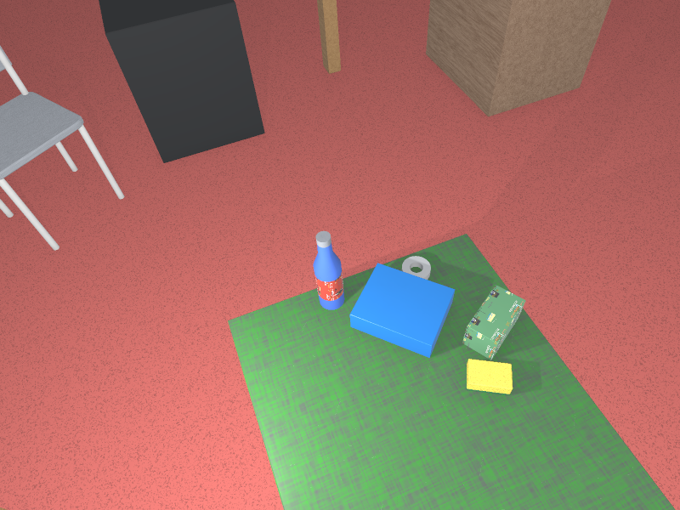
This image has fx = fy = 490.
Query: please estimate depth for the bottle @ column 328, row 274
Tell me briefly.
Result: The bottle @ column 328, row 274 sits 103.8 centimeters from the camera.
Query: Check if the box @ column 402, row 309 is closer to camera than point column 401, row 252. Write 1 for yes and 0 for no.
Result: 1
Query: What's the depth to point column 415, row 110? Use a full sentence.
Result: Measured from the camera, point column 415, row 110 is 270.6 centimeters away.
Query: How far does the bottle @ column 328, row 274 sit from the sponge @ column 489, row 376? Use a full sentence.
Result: Between the sponge @ column 489, row 376 and the bottle @ column 328, row 274, the distance is 38.7 centimeters.
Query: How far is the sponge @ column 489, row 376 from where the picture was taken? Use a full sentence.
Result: The sponge @ column 489, row 376 lies at roughly 98.9 centimeters from the camera.
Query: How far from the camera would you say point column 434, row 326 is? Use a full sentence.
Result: From the viewpoint of this photo, point column 434, row 326 is 104.1 centimeters away.
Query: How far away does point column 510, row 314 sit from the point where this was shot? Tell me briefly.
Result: The depth at point column 510, row 314 is 102.7 centimeters.
